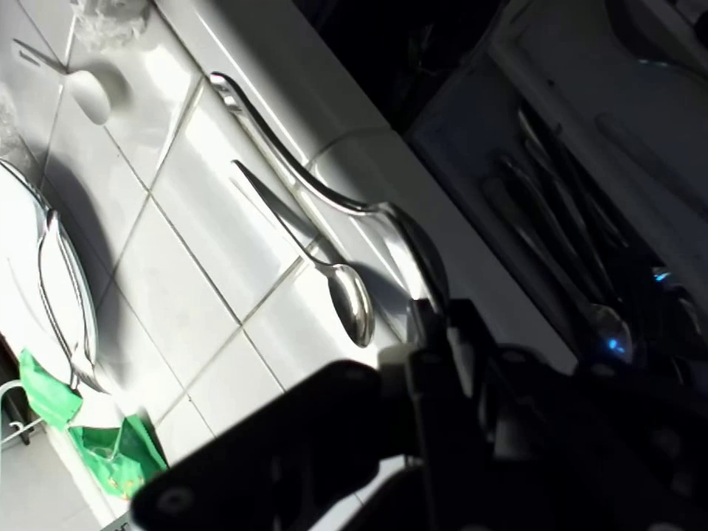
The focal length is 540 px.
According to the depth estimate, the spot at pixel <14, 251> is 51.1 cm from the camera.
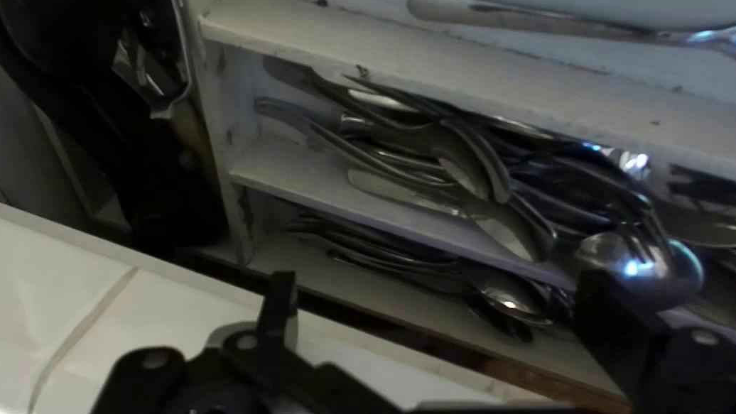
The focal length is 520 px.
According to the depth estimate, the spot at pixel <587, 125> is 19.1 cm from the camera.
